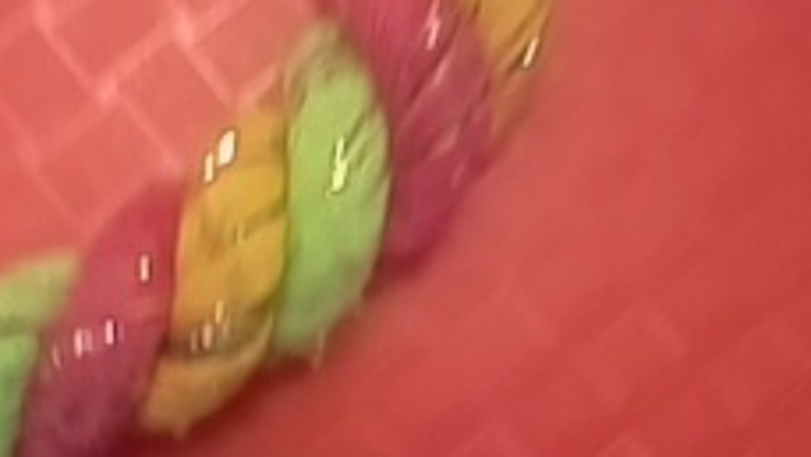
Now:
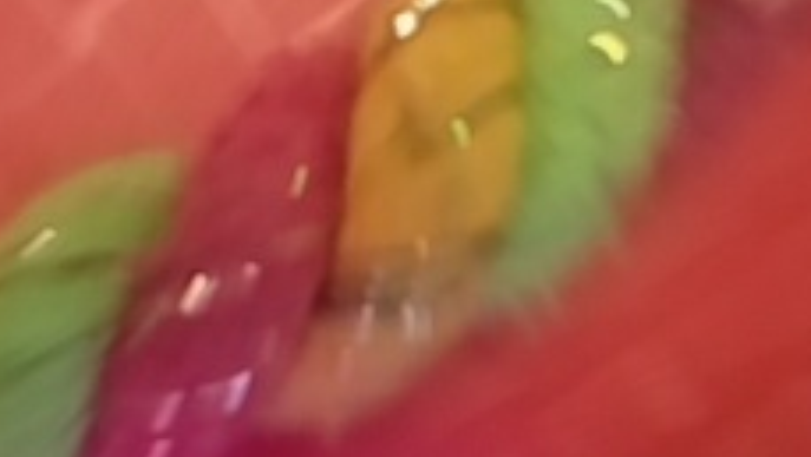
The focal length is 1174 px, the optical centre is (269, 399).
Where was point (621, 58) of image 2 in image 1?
moved
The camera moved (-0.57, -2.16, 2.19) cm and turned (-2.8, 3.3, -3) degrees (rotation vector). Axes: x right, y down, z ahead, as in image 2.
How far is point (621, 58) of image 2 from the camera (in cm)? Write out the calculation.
Match in image 1: it moved, so can't triangulate
Depth ≈ 6.4 cm
